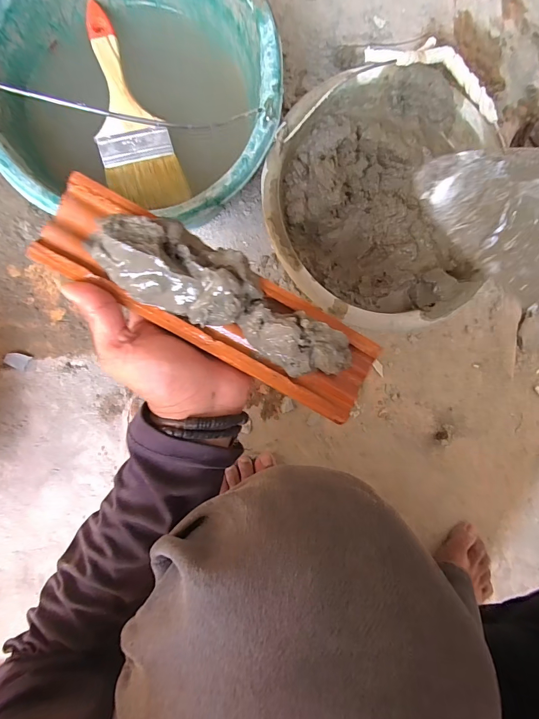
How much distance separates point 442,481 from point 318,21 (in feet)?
2.251

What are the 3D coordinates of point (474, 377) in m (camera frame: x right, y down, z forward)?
(0.307, 0.028, 0.516)

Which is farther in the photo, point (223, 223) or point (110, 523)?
point (223, 223)

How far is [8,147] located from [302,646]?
1.354ft

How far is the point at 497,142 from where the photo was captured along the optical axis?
349 mm

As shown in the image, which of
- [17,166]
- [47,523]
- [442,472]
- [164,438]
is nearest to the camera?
[164,438]

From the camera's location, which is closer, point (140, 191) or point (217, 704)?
point (217, 704)

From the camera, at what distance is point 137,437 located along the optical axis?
0.729 ft

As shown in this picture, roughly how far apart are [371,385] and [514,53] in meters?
0.558

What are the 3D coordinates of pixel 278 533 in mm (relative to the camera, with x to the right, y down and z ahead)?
(3, 61, 121)

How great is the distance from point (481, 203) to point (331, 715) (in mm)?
228

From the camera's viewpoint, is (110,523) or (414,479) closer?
(110,523)

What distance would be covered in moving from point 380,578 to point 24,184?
383mm

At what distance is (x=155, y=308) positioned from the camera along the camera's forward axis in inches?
9.12

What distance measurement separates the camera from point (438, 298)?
344 millimetres

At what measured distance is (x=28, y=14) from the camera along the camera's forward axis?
34.0 centimetres

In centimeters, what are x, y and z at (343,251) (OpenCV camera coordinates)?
(8.1, -11.6, 38.1)

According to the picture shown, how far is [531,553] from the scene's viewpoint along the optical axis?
0.513m

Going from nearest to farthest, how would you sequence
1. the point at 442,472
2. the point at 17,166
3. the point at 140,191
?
the point at 17,166
the point at 140,191
the point at 442,472

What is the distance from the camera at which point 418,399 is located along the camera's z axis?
506mm

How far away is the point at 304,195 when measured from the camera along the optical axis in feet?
1.186

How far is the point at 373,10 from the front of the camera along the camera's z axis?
519 mm

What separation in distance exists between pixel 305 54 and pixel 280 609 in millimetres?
653
